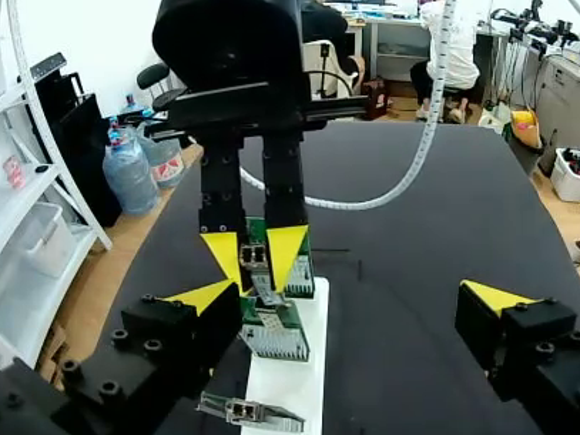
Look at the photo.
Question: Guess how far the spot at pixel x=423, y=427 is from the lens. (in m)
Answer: 0.229 m

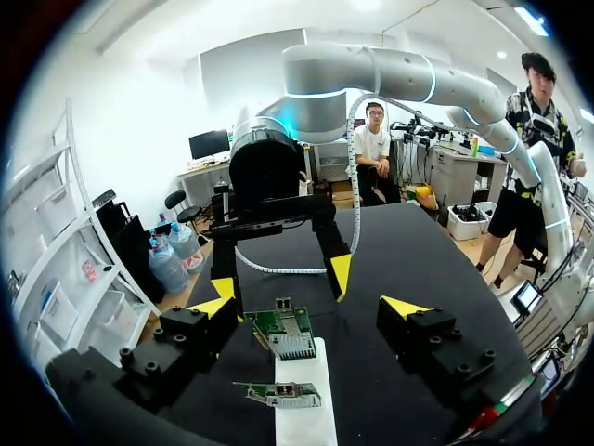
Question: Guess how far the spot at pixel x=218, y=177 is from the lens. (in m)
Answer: 2.922 m

